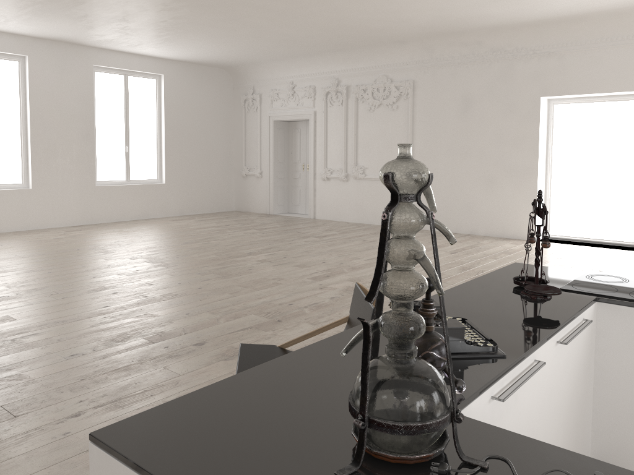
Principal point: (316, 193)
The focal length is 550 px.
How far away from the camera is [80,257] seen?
804 centimetres

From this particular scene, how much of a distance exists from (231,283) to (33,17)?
6.19 m

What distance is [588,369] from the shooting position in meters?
2.41

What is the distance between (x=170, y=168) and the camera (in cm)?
1344

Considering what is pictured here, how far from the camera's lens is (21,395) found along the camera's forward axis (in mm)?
3433

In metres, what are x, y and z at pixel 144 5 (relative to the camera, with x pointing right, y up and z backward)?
(-2.66, 2.91, -8.43)

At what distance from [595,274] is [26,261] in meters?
7.40

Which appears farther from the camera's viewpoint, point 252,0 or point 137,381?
point 252,0

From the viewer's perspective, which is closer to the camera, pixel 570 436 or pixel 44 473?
pixel 570 436

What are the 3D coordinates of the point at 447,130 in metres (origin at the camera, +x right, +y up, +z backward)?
(2.62, 1.26, -10.93)

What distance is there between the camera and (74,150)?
11.6 meters

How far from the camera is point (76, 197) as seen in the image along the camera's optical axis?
11651 millimetres

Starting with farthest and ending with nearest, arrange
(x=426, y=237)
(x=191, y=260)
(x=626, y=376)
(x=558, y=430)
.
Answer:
(x=426, y=237) > (x=191, y=260) > (x=626, y=376) > (x=558, y=430)

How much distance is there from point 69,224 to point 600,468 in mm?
11964

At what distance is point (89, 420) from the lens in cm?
312

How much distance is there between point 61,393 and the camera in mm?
3472

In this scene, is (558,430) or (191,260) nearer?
(558,430)

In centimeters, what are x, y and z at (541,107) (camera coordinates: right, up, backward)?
(402, 154, -981)

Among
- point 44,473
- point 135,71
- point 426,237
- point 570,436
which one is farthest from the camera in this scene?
point 135,71

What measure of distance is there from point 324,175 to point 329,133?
1.01 meters

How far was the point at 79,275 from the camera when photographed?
22.5 ft

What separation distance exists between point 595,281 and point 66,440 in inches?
113

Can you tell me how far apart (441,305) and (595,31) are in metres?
9.53
